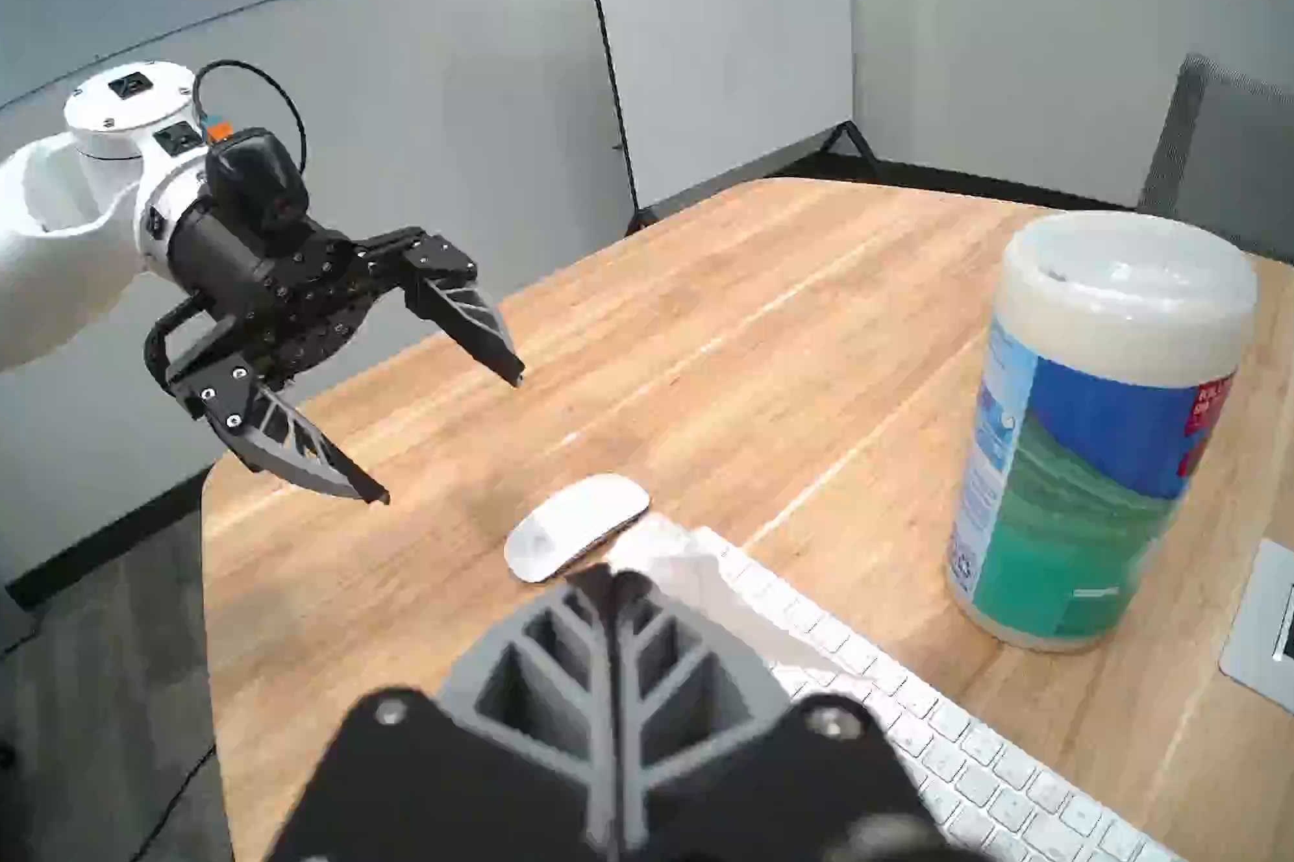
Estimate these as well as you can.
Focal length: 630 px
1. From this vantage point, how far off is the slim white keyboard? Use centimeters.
23.3 cm
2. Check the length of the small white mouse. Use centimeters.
11.2 cm
